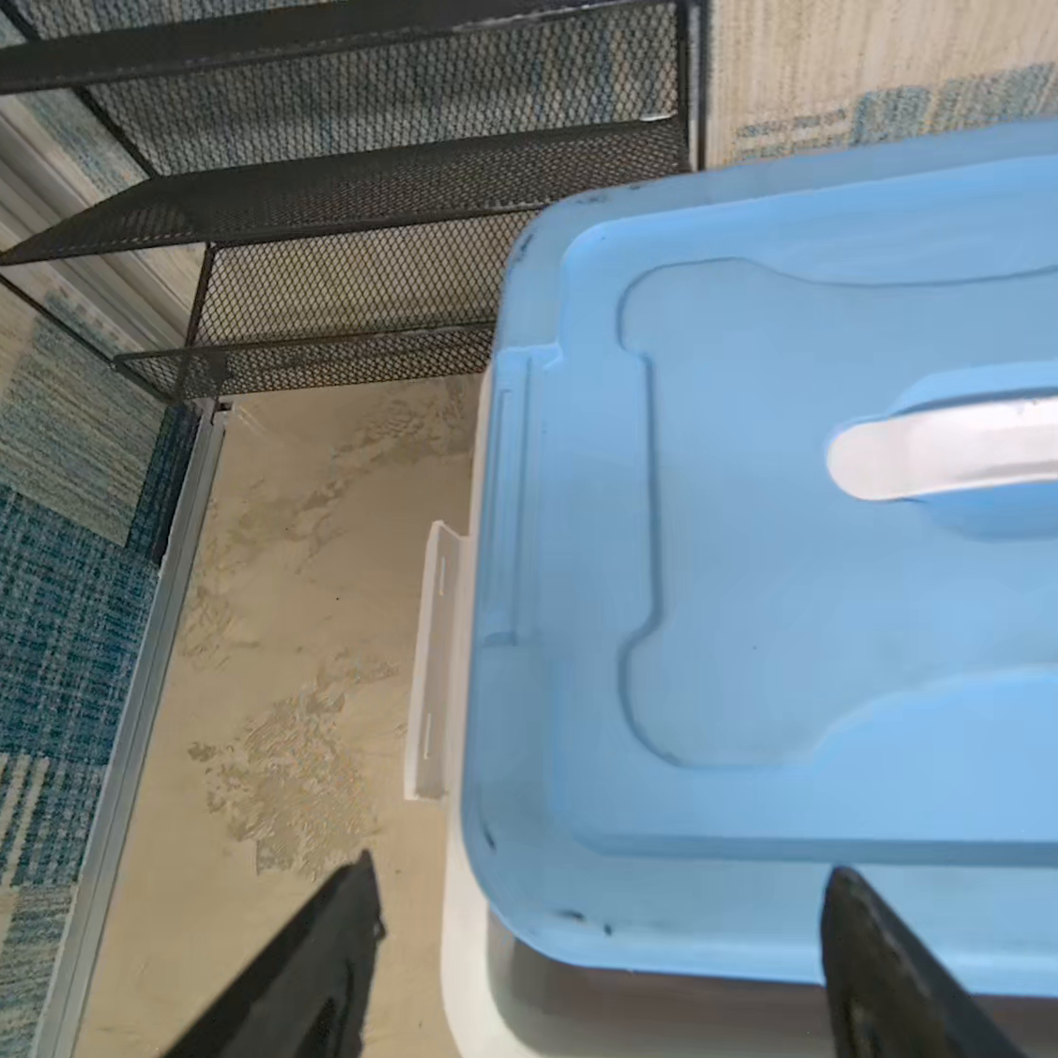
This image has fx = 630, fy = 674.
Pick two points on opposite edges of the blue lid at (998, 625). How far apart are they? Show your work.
Physical span: about 25.0 cm
Edge pixels: (998, 129), (998, 991)
Span in pixels = 991 - 129 = 862 px
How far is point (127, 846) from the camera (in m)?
0.370
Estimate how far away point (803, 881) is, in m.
0.149
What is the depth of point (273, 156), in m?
0.391
